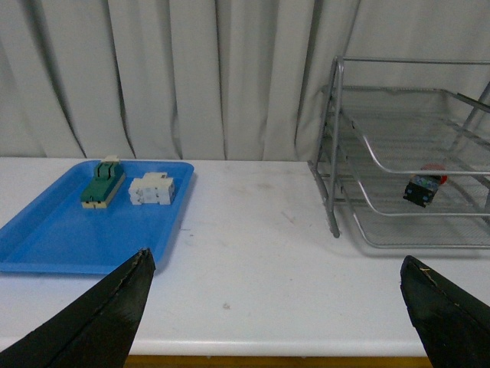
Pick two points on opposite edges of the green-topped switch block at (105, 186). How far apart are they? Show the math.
Real size ≈ 5.4 cm
Endpoints: (92, 179), (116, 192)
Size in pixels = √((116 - 92)² + (192 - 179)²) = 27 px
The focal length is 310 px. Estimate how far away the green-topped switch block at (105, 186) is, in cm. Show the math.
Depth = focal length · real size / size in pixels = 310 · 5.4 / 27 = 62.0 cm
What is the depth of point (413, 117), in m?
0.676
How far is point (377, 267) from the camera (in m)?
0.460
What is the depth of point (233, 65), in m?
0.617
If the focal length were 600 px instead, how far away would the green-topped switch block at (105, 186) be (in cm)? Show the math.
Depth = focal length · real size / size in pixels = 600 · 5.4 / 27 = 120.0 cm
